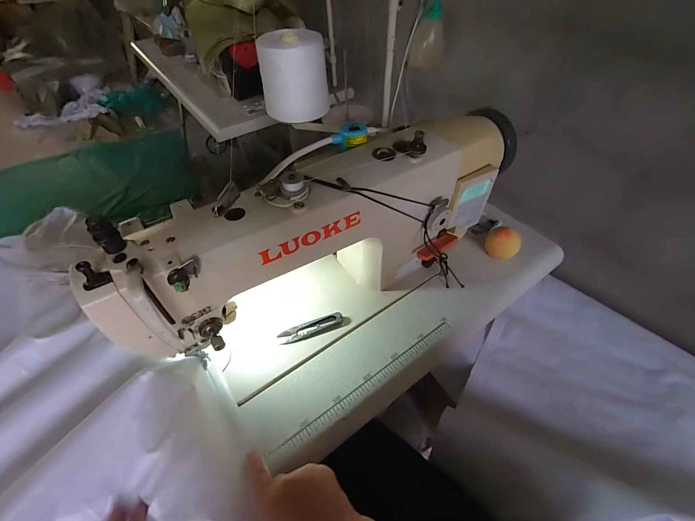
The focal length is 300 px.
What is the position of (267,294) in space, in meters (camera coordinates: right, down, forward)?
(-0.132, 0.057, 0.500)

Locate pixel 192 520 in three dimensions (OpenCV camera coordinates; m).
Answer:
(-0.152, 0.255, 0.297)

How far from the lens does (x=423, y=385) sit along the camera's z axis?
107.3 cm

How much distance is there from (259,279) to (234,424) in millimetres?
182

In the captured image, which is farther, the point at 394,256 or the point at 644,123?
the point at 644,123

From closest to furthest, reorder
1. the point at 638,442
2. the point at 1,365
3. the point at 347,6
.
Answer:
the point at 1,365, the point at 638,442, the point at 347,6

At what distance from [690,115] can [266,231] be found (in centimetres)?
74.6

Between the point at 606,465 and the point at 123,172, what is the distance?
2.73 meters

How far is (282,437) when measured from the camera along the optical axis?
1.217 feet

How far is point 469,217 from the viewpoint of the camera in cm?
51.8

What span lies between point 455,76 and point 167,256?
2.917 feet

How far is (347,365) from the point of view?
17.09 inches

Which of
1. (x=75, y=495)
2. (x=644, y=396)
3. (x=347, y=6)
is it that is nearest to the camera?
(x=75, y=495)

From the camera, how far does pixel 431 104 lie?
91.3cm

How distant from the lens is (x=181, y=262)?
10.90 inches

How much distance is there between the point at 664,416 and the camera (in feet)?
1.99

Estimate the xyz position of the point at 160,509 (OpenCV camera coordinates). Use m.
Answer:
(-0.183, 0.244, 0.297)

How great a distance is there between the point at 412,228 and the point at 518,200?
763mm

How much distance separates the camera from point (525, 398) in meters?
0.61

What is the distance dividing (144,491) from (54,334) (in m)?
0.25

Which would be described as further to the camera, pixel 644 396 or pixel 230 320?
pixel 644 396

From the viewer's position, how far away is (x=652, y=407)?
61.2 cm

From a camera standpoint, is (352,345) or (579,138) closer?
(352,345)
